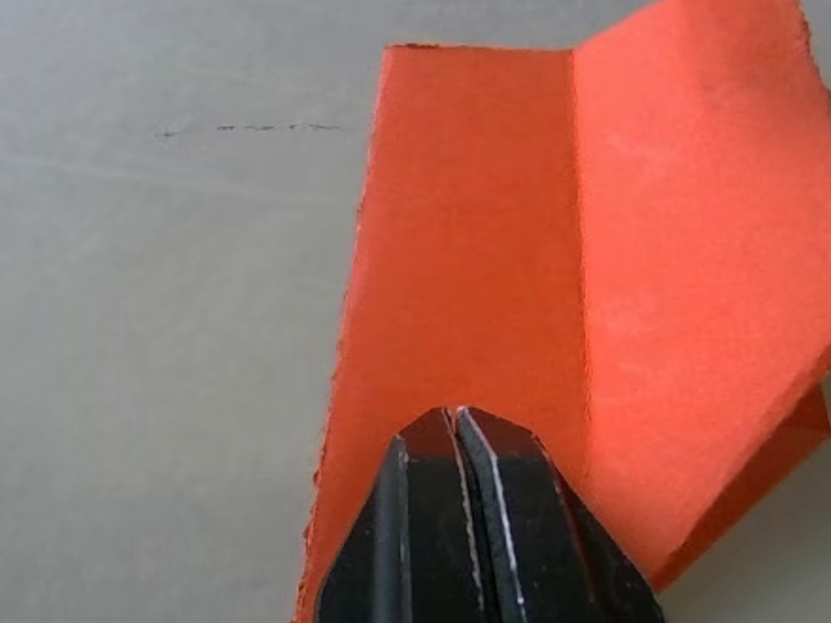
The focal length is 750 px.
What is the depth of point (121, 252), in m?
0.12
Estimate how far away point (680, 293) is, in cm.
9.9
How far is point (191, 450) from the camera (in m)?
0.10
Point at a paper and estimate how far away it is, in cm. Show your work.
Location: (609, 244)
Edge pixels: (338, 363), (817, 443)
Apparent span = √((817 - 338)² + (443 - 363)²) = 486 px
Physical span ≈ 6.7 cm
Distance from the camera = focal length × physical span / apparent span = 750 × 6.7 / 486 = 10.3 cm
